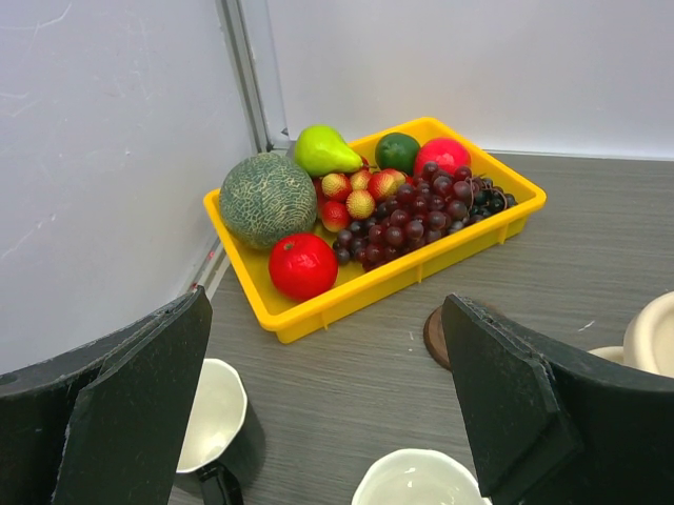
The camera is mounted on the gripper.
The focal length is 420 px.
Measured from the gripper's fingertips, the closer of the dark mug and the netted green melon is the dark mug.
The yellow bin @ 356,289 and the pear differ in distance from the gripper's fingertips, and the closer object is the yellow bin.
